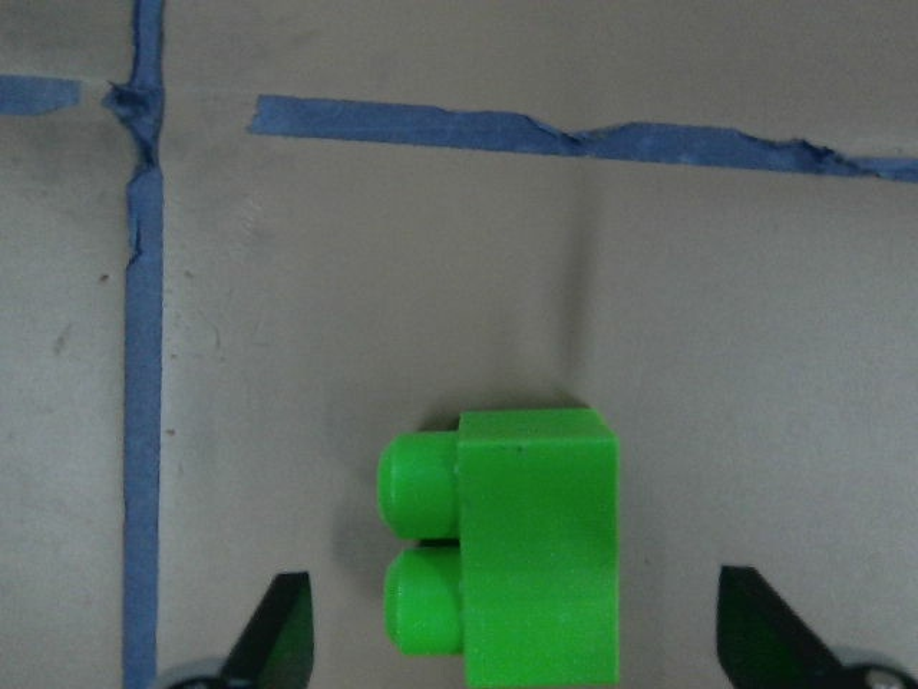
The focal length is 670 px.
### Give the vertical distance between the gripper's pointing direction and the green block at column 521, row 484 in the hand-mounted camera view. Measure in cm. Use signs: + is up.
2.5

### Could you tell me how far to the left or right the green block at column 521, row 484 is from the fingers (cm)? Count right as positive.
0.2

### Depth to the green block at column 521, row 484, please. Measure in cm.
15.6

